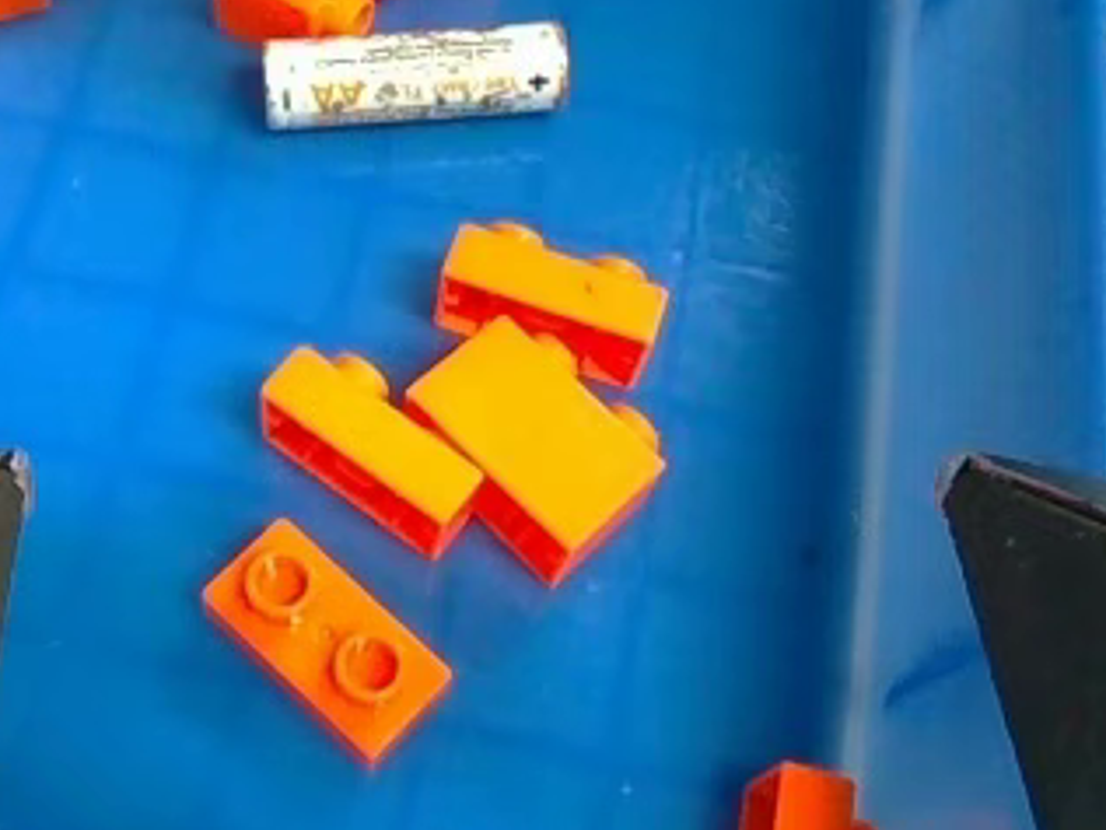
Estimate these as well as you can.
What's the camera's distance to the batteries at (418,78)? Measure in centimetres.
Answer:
20.4
